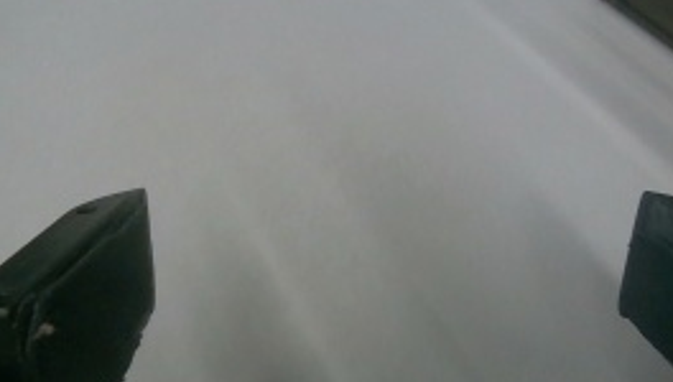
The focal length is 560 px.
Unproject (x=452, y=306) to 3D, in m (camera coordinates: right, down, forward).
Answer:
(0.029, 0.029, 0.141)

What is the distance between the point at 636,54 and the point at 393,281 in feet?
0.399

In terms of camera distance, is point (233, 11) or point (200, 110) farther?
point (233, 11)

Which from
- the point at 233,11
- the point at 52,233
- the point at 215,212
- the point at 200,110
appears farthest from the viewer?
the point at 233,11

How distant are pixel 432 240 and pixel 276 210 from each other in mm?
44

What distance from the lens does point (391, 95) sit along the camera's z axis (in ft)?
0.590

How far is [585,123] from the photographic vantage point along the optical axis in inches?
6.83

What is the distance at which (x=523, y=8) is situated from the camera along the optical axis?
203 millimetres

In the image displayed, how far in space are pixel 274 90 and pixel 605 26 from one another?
0.395 ft

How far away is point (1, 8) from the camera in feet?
0.670

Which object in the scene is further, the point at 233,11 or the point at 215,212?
the point at 233,11

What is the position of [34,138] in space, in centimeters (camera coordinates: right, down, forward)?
(-9.4, -1.6, 17.1)

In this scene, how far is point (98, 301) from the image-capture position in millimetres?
74

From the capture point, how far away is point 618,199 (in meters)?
0.158

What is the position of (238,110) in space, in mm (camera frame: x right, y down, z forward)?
(-31, -26, 176)

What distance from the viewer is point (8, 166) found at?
16.5 centimetres

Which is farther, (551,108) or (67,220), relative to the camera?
(551,108)

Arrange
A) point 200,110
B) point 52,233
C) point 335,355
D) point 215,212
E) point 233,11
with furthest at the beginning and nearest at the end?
point 233,11, point 200,110, point 215,212, point 335,355, point 52,233

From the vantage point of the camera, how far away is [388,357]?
0.440ft

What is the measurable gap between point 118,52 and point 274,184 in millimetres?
80

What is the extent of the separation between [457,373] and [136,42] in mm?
151

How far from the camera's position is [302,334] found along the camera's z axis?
137 millimetres

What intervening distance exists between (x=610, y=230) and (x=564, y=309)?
29 mm
